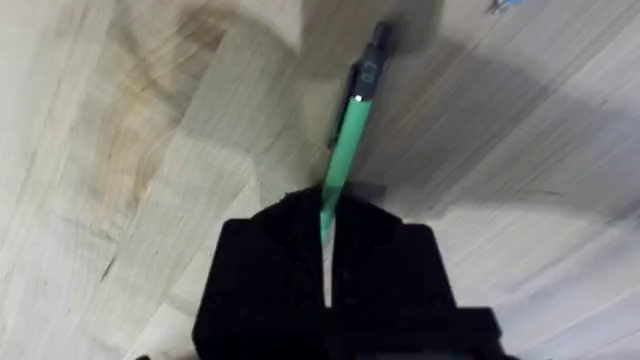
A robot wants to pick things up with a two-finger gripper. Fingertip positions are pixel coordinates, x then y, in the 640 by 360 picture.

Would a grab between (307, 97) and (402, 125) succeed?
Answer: Yes

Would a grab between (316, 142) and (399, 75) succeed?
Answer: No

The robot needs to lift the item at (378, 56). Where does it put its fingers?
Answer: [[301, 101], [408, 120]]

